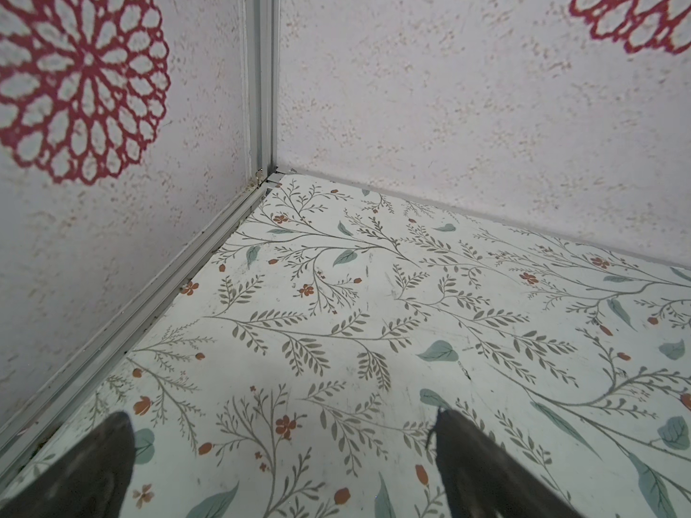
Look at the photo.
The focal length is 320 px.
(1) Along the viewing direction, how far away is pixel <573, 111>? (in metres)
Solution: 0.383 m
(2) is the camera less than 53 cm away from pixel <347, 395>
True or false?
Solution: true
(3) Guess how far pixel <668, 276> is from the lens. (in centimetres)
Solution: 38.8 cm
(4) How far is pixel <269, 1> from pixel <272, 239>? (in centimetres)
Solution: 27.4 cm
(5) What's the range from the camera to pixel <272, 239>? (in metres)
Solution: 0.340 m
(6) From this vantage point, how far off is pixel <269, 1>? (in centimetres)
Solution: 36.7 cm
